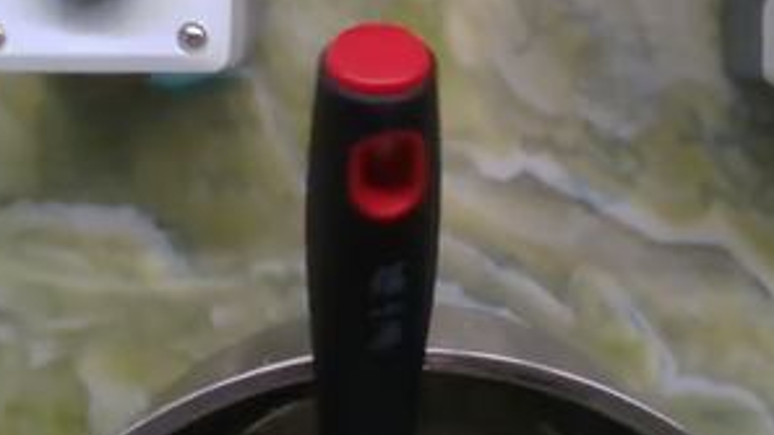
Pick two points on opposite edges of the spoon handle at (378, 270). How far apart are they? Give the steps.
Actual span ≈ 2.3 cm
Edges: (308, 270), (433, 270)
Apparent span = 433 - 308 = 125 px
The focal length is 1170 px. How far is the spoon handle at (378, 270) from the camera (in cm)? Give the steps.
Distance from the camera = focal length * actual span / apparent span = 1170 * 2.3 / 125 = 21.5 cm
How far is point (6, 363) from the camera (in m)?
0.399
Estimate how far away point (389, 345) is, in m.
0.226
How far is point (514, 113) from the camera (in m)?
0.395
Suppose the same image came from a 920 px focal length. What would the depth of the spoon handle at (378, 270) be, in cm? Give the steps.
Distance from the camera = focal length * actual span / apparent span = 920 * 2.3 / 125 = 16.9 cm
